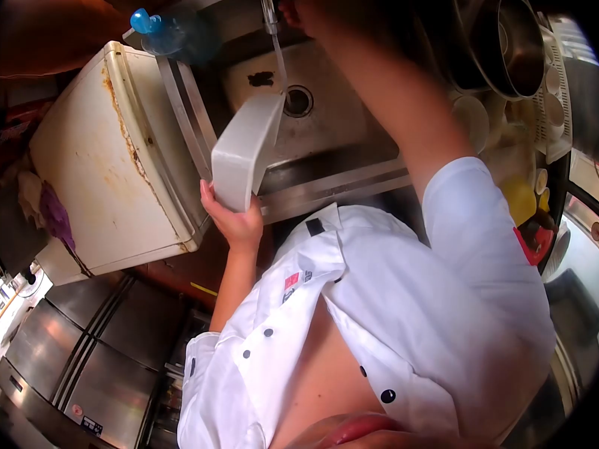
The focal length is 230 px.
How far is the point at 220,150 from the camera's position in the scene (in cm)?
32.3

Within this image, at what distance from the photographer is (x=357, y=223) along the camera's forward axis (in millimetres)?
494

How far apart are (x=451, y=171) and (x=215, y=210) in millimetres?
360

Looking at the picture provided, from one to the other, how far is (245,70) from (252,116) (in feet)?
1.386

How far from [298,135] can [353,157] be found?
0.705ft

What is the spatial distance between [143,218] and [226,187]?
11.24 inches

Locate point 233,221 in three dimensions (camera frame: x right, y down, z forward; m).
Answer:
(-0.118, -0.005, 0.397)

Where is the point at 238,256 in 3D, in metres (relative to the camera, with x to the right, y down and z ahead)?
(-0.119, 0.063, 0.437)

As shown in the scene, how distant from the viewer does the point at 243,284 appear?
435mm

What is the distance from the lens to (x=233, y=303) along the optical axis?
43.0 cm

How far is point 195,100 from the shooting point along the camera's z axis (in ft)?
1.550

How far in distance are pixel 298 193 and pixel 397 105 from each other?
402mm

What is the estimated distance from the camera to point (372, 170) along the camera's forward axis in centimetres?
58.8

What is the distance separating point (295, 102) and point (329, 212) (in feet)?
1.401

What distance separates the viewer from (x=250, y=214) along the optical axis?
0.406 m

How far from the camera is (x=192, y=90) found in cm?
45.7

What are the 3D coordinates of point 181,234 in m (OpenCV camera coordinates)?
(-0.284, 0.026, 0.505)

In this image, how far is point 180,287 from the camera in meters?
1.861
